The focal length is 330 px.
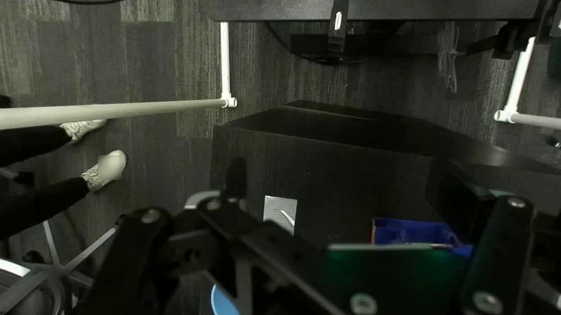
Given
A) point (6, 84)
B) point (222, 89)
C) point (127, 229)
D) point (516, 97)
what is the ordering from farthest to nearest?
point (6, 84), point (222, 89), point (516, 97), point (127, 229)

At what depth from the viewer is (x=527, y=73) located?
1.252m

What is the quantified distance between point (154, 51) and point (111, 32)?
253 millimetres

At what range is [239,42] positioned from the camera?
150.6 centimetres

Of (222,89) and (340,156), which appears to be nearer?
(340,156)

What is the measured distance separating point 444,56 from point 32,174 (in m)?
2.235

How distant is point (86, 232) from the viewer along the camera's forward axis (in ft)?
6.449

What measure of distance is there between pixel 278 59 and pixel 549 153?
3.880 ft

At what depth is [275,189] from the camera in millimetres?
500

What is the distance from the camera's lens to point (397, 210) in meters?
0.467

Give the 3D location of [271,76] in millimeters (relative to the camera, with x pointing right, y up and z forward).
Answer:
(-42, 372, 1508)

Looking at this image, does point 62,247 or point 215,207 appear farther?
point 62,247

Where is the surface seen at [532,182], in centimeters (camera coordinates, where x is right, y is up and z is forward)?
(32.8, -3.3, 42.5)

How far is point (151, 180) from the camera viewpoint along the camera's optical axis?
1.804 m

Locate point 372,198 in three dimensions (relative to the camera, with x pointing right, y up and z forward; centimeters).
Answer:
(13.2, -5.9, 47.2)

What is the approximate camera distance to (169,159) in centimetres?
175.2

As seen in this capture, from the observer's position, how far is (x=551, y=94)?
1250 millimetres

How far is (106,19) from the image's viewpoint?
1642 mm

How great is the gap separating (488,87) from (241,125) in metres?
1.217

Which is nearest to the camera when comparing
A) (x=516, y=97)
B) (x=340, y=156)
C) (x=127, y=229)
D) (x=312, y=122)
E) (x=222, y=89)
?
(x=127, y=229)

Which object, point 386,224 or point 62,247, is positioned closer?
point 386,224

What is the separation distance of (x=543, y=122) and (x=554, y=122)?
0.112 feet

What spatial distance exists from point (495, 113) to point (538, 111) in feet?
0.469
